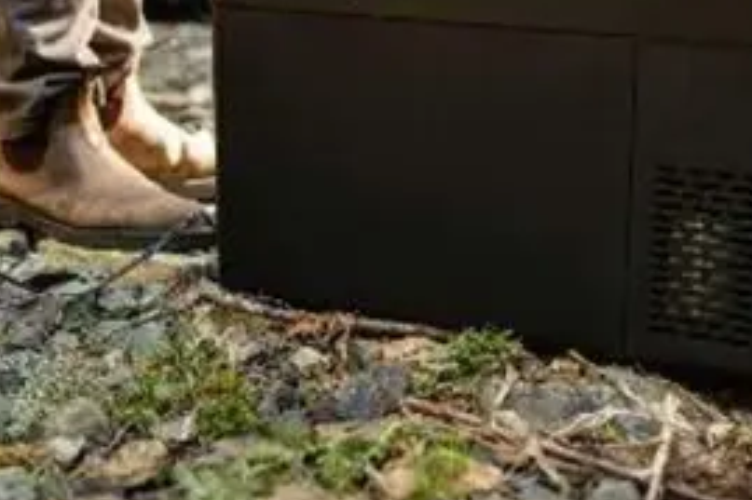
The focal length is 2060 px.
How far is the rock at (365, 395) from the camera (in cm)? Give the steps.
Edges: (332, 403), (408, 382)
True span ≈ 8.4 cm
Apparent span = √((408 - 332)² + (403 - 382)²) = 79 px
Depth = focal length × true span / apparent span = 2060 × 8.4 / 79 = 219.0 cm
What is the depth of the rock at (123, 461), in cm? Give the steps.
Edges: (99, 486), (166, 444)
True span ≈ 7.6 cm
Apparent span = √((166 - 99)² + (486 - 444)²) = 79 px
Depth = focal length × true span / apparent span = 2060 × 7.6 / 79 = 198.2 cm
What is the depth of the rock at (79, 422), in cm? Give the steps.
Edges: (39, 421), (110, 428)
True span ≈ 7.3 cm
Apparent span = √((110 - 39)² + (428 - 421)²) = 71 px
Depth = focal length × true span / apparent span = 2060 × 7.3 / 71 = 211.8 cm
